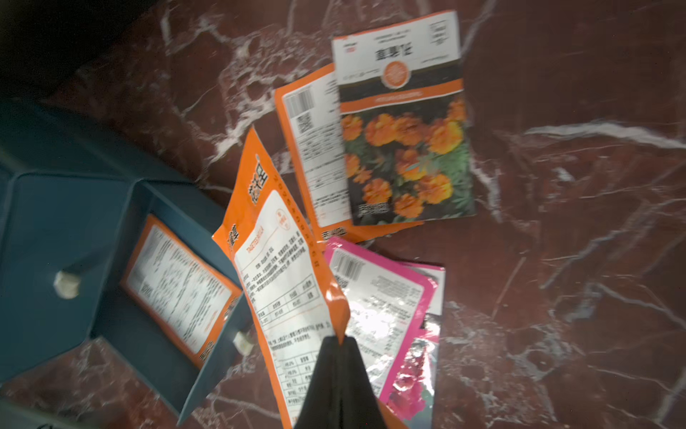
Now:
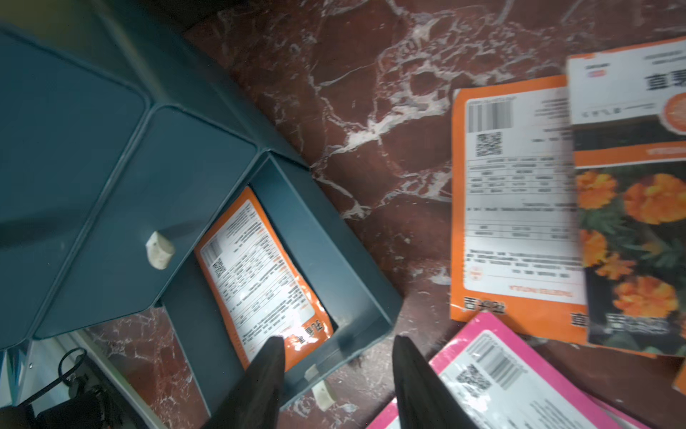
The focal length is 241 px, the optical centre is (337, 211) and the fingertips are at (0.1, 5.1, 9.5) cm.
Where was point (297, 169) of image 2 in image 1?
[176, 186]
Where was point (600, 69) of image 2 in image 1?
[352, 46]
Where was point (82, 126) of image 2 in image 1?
out of view
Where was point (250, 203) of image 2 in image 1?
[157, 227]
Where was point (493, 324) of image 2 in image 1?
[340, 242]
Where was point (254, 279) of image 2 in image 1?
[178, 287]
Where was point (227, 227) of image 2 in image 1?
[144, 254]
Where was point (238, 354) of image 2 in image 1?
[184, 352]
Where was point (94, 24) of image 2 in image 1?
out of view
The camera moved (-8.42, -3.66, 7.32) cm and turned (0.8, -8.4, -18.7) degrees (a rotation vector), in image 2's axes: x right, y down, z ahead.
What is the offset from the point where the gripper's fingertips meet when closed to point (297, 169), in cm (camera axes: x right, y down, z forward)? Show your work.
Same point in image 1: (176, 186)
Lens distortion: small
Corrected for the turn = (176, 186) rotated by (-0.8, 8.4, 18.7) degrees = (237, 150)
Parallax in x = 237 - 297 = -60 px
Pixels from centre = 237 - 337 = -100 px
Depth = (focal length * move right - pixels from centre * move ahead) / parallax = (241 * (-8.42) - (-100) * 7.32) / (-60) = (-2029.22 - (-732)) / (-60) = -1297.22 / (-60) = 21.6 cm
Right of the camera ~ -3.6 cm
Down from the camera ~ -3.5 cm
Offset = (right, down, depth) - fingertips = (-3.6, -3.5, 21.6) - (0.1, 5.1, 9.5) = (-3.7, -8.6, 12.1) cm
Between the fingers? no
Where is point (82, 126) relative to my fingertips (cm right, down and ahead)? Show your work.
Same point in image 1: out of view, so can't triangulate
Depth by eye ~ 10.4 cm
Right of the camera ~ -11.0 cm
Down from the camera ~ -3.4 cm
Offset = (right, down, depth) - fingertips = (-11.0, -3.4, 10.4) - (0.1, 5.1, 9.5) = (-11.1, -8.5, 0.9) cm
Between the fingers? no
